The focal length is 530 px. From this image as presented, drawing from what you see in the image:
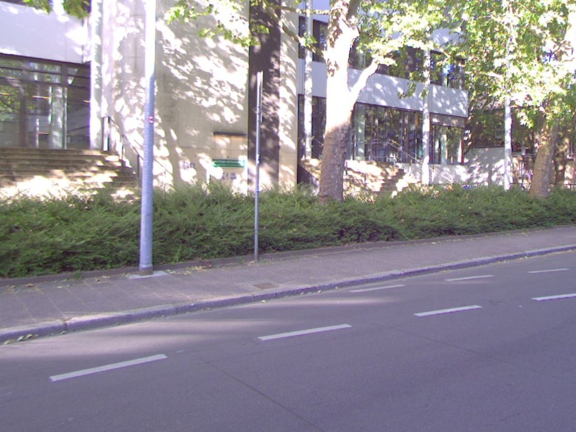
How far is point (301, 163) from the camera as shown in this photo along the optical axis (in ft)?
69.6

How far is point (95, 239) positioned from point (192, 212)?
1761 mm

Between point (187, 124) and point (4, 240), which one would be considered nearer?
point (4, 240)

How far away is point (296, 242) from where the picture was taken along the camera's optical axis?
10217mm

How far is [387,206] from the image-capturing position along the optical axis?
13710 millimetres

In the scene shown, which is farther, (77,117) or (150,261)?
(77,117)

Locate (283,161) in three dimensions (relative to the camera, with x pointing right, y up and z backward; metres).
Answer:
(-0.14, 1.94, -19.55)

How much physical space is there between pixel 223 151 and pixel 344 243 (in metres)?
8.43

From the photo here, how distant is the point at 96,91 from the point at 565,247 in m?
13.9

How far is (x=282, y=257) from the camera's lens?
972cm

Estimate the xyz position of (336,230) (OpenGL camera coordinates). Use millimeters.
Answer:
(981, -273, -10664)

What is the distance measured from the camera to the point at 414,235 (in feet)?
40.2

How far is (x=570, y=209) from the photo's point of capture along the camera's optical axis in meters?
16.4

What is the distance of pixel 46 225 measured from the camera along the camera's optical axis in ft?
26.9

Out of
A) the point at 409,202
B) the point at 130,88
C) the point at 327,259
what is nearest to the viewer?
the point at 327,259

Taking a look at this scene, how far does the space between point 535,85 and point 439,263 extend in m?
9.78

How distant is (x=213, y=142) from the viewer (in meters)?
17.8

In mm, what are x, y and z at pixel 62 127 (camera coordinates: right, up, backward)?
(-8237, 3161, -19946)

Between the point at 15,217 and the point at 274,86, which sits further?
the point at 274,86

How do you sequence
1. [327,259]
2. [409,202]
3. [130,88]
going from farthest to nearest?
1. [130,88]
2. [409,202]
3. [327,259]

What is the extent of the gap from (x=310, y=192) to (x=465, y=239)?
395cm

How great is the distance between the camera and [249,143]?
61.2 feet

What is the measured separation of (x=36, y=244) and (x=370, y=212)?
21.2 ft
